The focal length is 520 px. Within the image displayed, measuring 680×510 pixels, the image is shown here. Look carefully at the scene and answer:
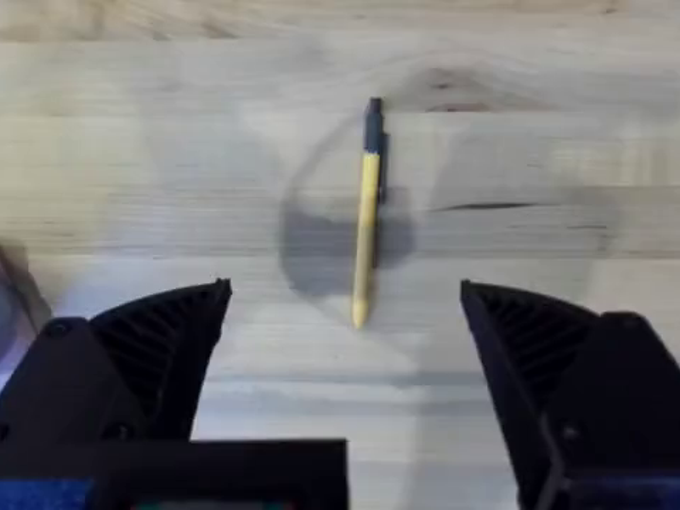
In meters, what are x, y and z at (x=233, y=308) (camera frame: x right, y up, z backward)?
(-0.072, -0.036, -0.350)

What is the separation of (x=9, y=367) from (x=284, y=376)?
0.198 meters

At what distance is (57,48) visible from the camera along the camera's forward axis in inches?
12.84

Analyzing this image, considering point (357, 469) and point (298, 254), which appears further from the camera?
point (357, 469)

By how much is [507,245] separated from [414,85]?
0.116 m

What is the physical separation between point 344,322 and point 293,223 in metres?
0.074

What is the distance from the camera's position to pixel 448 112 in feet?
1.039

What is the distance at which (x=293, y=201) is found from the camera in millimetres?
334

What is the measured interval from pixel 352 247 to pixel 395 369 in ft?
0.290

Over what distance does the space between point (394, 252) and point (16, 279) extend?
26.0cm

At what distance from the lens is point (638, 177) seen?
0.316 meters

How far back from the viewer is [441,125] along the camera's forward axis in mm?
318

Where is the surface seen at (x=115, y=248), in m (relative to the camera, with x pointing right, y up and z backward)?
(-0.151, 0.004, -0.348)

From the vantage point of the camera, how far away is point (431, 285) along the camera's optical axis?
0.337 m

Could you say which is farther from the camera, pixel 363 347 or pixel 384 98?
pixel 363 347

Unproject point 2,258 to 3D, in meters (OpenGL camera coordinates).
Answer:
(-0.231, -0.002, -0.355)

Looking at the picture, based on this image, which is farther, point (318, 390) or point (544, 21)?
point (318, 390)

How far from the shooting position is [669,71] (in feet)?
0.998

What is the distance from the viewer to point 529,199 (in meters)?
0.323

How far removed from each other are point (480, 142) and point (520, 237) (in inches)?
2.56

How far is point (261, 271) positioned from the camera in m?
0.344
